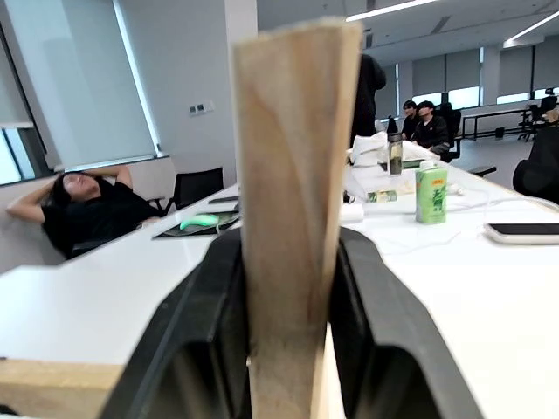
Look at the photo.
Prompt: How much distance separates the camera from the surface at column 555, row 382?
Options: 0.210 metres | 0.342 metres
Response: 0.210 metres

Prompt: How much distance separates the camera from the surface at column 279, row 206?
Options: 0.060 metres | 0.042 metres
Response: 0.060 metres

Prompt: How much distance separates the camera from the surface at column 290, row 265?
Options: 0.135 metres | 0.064 metres | 0.015 metres | 0.031 metres
Response: 0.064 metres

Prompt: How much distance separates the camera from the surface at column 458, row 188?
Options: 0.724 metres | 0.330 metres
Response: 0.724 metres

Prompt: How much distance separates the camera from the surface at column 422, row 265?
Options: 0.094 metres | 0.196 metres | 0.045 metres | 0.409 metres
Response: 0.409 metres

